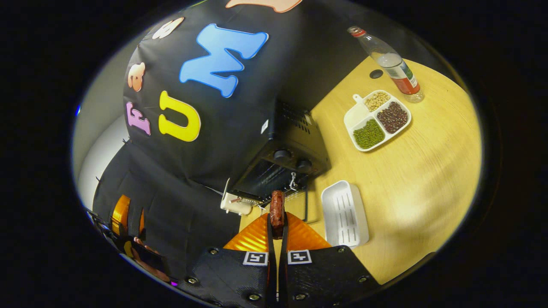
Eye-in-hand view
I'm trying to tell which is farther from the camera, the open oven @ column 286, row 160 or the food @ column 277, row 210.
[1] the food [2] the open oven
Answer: [2] the open oven
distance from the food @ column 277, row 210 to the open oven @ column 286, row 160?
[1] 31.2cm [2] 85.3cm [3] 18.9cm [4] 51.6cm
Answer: [3] 18.9cm
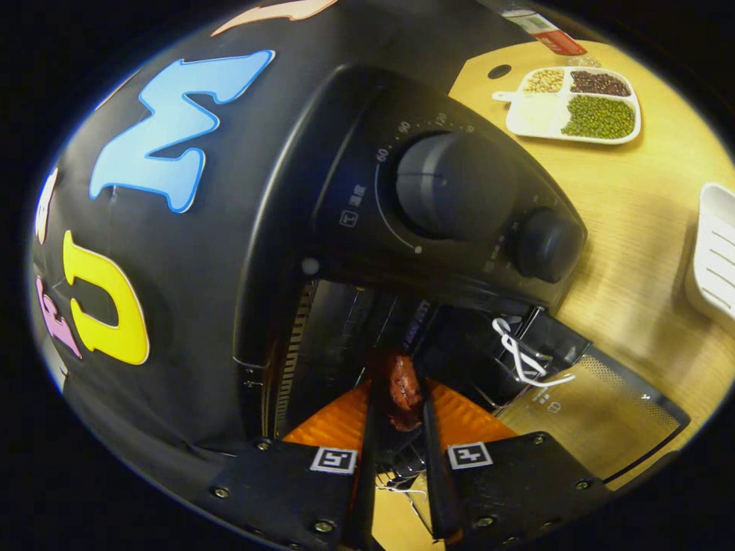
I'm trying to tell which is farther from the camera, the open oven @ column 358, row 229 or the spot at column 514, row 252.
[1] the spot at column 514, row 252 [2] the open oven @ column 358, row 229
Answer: [1] the spot at column 514, row 252
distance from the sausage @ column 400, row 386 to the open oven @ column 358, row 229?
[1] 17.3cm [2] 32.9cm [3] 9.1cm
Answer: [3] 9.1cm
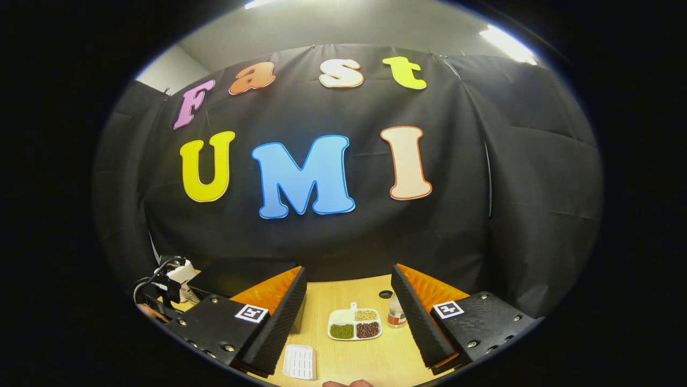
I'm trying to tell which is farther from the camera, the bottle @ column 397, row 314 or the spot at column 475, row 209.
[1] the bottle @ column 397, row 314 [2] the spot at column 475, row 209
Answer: [2] the spot at column 475, row 209
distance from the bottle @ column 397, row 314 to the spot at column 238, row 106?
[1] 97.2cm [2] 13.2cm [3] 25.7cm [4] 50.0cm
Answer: [1] 97.2cm
